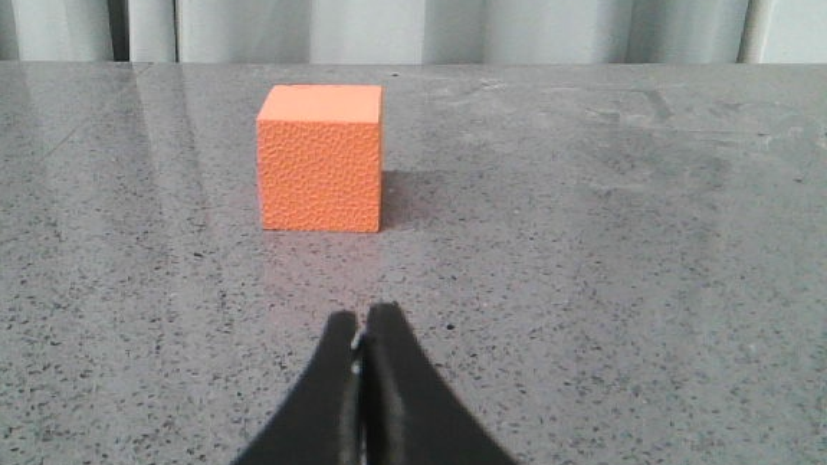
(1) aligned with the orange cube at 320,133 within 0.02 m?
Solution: no
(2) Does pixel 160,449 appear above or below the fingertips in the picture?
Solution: below
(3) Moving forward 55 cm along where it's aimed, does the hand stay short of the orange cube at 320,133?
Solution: no
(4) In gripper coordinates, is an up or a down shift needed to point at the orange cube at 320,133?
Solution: down
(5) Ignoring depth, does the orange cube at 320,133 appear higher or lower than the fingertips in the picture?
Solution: higher
